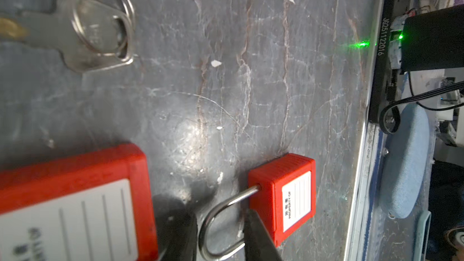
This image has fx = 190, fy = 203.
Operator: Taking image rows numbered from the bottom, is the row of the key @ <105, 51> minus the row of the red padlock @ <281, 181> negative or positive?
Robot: Positive
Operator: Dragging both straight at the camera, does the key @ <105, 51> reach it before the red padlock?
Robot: Yes
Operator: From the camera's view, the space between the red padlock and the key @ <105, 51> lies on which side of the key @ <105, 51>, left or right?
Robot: Right
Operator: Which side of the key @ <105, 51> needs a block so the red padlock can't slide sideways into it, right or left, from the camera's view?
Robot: Right
